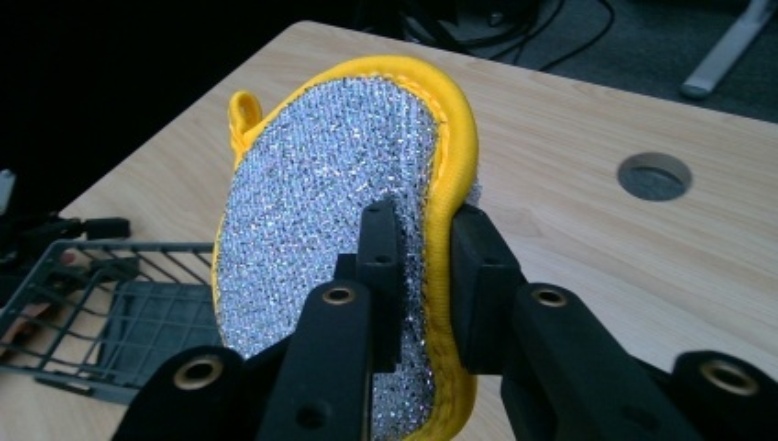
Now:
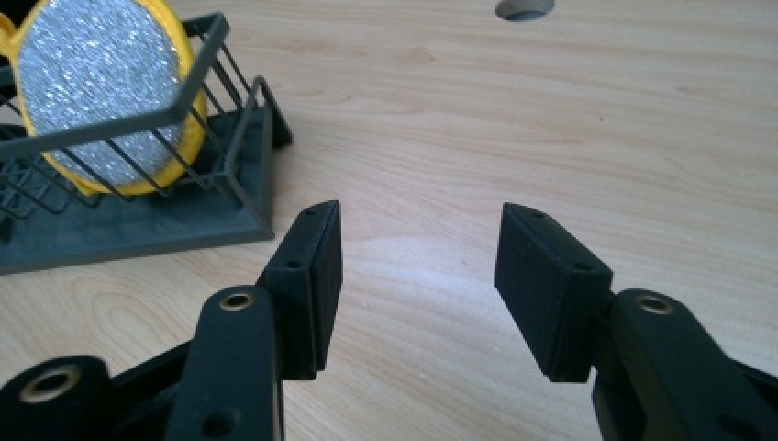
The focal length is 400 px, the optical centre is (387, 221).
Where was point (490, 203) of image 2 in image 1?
out of view
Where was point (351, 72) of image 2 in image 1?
hidden
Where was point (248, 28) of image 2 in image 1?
hidden
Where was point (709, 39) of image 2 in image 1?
out of view
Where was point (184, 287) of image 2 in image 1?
out of view
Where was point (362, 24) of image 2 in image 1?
hidden
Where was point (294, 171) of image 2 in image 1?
hidden
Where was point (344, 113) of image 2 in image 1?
hidden
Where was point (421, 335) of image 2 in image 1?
out of view
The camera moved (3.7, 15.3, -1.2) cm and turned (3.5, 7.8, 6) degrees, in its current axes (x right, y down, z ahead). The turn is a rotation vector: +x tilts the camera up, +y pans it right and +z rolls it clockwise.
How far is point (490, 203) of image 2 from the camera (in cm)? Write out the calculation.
Match in image 1: out of view, so can't triangulate
Estimated depth ~ 23.2 cm
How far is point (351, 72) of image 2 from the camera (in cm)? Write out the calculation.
Match in image 1: hidden, so can't triangulate
Estimated depth ~ 34.7 cm
